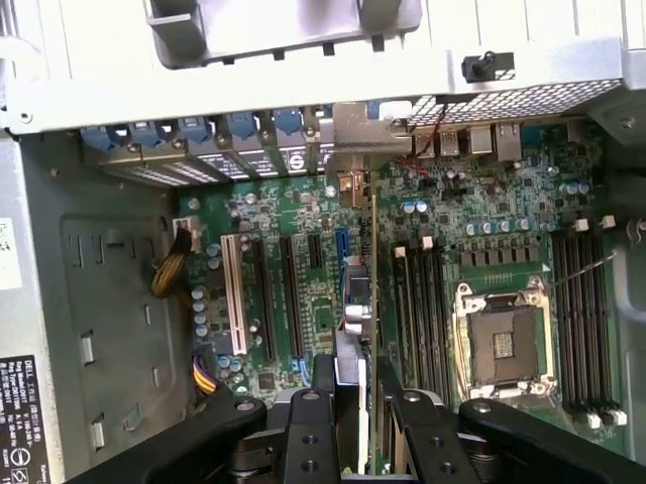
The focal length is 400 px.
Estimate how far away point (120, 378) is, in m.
0.20
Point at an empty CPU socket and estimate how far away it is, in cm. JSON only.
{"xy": [503, 343], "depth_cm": 30.2}
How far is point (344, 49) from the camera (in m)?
0.31
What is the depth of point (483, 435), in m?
0.10
